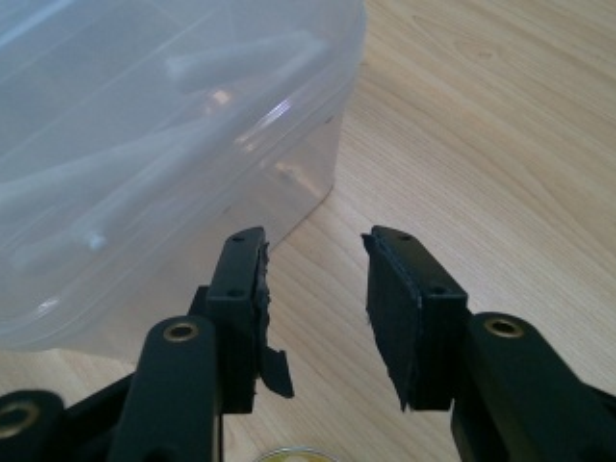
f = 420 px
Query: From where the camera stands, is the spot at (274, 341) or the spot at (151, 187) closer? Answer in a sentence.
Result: Comparing the spot at (274, 341) with the spot at (151, 187), the nearer to the camera is the spot at (151, 187).
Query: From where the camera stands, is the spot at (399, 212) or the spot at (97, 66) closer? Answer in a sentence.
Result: Comparing the spot at (399, 212) with the spot at (97, 66), the nearer to the camera is the spot at (399, 212).
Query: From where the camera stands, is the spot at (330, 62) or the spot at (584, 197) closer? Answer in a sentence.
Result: Comparing the spot at (330, 62) with the spot at (584, 197), the nearer to the camera is the spot at (330, 62).
